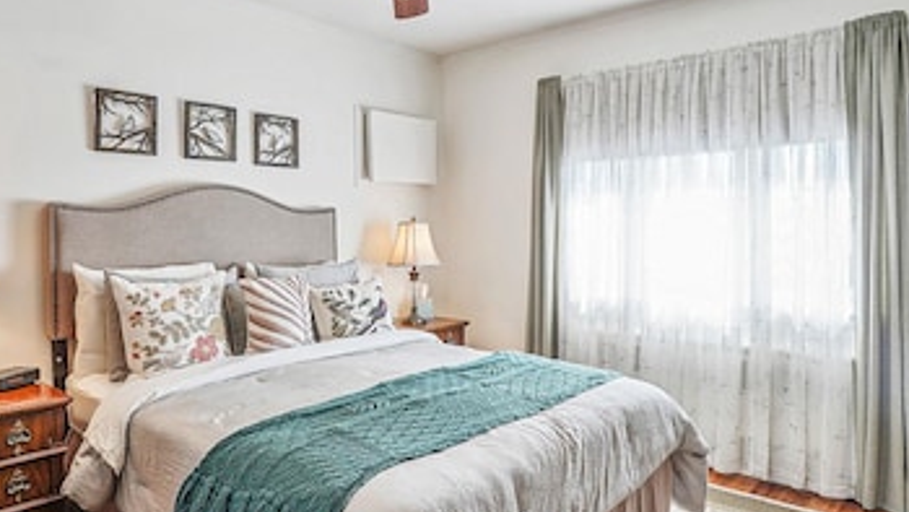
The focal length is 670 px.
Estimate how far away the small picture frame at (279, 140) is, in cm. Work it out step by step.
Endpoints: (276, 114), (276, 167)
Actual span ≈ 32.4 cm
Span in pixels = 167 − 114 = 53 px
Depth = focal length × actual span ÷ span in pixels = 670 × 32.4 ÷ 53 = 409.6 cm
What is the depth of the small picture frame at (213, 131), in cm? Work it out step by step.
Endpoints: (211, 102), (211, 161)
Actual span ≈ 32.7 cm
Span in pixels = 161 − 102 = 59 px
Depth = focal length × actual span ÷ span in pixels = 670 × 32.7 ÷ 59 = 371.3 cm
